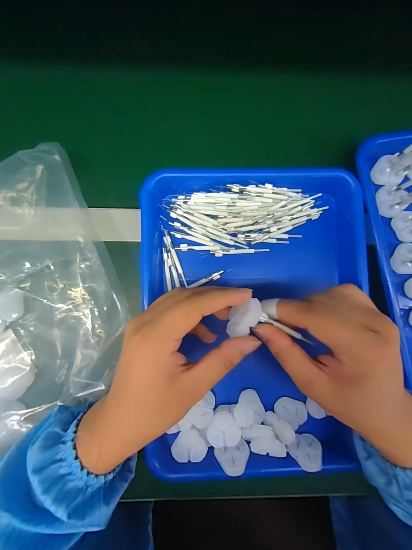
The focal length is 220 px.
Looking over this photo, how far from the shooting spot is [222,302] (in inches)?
6.86

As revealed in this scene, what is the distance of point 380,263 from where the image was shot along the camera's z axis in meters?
0.255

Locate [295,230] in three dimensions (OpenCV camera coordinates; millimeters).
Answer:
(108, -53, 271)

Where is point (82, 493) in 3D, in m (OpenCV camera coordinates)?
(-0.093, 0.165, 0.170)

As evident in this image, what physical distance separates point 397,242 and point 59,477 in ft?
1.353

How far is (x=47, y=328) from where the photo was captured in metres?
0.265

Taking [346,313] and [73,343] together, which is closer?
[346,313]

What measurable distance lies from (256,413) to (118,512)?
0.603ft

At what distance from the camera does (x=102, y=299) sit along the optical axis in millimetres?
265

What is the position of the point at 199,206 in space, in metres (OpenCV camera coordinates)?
(-0.007, -0.078, 0.257)

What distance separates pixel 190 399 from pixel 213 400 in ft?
0.308

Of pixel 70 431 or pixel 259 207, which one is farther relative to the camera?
pixel 259 207

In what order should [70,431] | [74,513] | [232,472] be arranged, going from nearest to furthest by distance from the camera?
1. [74,513]
2. [70,431]
3. [232,472]

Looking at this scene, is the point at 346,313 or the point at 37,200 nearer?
the point at 346,313

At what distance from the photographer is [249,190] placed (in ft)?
0.841

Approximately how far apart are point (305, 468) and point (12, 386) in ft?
1.074

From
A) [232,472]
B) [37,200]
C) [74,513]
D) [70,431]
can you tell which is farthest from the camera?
[37,200]

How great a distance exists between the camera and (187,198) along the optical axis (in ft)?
0.871

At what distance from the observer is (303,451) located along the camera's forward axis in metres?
0.244

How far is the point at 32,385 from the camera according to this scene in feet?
0.845

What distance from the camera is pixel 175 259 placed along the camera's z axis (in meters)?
0.266

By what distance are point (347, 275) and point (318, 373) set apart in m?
0.143

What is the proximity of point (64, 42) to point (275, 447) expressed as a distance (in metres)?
0.898
